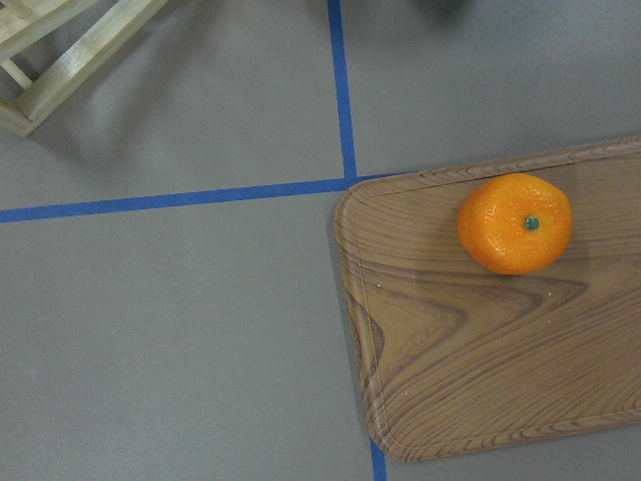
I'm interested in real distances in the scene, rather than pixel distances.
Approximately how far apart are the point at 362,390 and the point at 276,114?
227 millimetres

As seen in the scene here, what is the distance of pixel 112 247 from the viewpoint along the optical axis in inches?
14.59

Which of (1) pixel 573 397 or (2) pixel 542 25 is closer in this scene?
(1) pixel 573 397

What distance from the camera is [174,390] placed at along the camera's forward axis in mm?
365

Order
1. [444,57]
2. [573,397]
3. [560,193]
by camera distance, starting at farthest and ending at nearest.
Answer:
[444,57] > [573,397] > [560,193]

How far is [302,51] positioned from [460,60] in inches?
5.01

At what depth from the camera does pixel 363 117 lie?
14.74 inches

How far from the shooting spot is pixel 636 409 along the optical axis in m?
0.351

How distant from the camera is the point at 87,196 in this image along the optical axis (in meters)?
0.372

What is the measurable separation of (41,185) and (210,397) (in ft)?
0.710

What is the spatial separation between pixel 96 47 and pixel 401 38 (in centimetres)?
23.9

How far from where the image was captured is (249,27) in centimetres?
37.8

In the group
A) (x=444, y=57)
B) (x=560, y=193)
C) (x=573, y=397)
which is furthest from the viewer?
(x=444, y=57)

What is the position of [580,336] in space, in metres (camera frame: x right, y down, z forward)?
(0.198, 0.071, 0.354)

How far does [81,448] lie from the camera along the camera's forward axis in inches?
14.31

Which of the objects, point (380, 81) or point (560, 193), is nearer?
point (560, 193)

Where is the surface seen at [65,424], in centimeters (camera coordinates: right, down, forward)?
(-20.0, 14.2, 36.4)

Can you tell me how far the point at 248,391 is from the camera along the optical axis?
0.365m

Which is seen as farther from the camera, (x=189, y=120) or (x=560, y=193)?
(x=189, y=120)

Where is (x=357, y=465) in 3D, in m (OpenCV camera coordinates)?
(0.028, 0.172, 0.361)

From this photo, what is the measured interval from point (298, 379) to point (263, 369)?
29mm

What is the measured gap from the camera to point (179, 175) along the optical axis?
1.224 ft

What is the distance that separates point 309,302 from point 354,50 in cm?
20.6
